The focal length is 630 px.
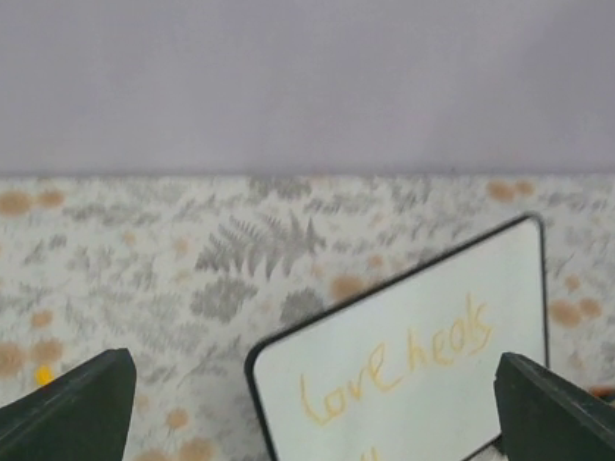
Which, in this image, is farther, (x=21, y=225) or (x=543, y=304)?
(x=21, y=225)

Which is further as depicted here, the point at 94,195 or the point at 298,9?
the point at 94,195

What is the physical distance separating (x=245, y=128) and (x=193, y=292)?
0.21 m

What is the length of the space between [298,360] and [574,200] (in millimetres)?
592

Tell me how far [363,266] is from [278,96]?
0.22m

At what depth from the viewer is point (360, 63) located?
713 millimetres

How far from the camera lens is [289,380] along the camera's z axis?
44.1 cm

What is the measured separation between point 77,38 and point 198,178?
218 millimetres

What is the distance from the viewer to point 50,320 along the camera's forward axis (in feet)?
2.06

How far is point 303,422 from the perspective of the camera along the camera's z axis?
45.4 cm

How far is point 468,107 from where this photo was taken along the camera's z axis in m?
0.79

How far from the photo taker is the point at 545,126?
839mm

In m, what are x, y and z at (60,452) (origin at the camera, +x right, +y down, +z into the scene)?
(-0.042, 0.038, 0.104)

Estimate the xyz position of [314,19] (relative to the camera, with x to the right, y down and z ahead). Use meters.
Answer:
(0.008, -0.213, 0.662)

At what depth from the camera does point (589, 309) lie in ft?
2.45

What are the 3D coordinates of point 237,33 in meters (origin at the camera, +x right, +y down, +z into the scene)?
(-0.070, -0.197, 0.658)

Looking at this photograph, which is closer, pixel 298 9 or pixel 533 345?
pixel 533 345

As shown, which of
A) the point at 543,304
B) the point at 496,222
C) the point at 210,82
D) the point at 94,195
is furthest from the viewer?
the point at 496,222

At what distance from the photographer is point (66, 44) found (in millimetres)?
635

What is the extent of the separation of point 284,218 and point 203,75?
0.615 ft

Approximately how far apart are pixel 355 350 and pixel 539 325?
0.21 metres

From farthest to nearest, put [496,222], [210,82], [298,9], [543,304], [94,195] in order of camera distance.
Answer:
[496,222] > [94,195] > [210,82] > [298,9] > [543,304]

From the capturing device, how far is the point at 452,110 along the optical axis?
78.9 cm
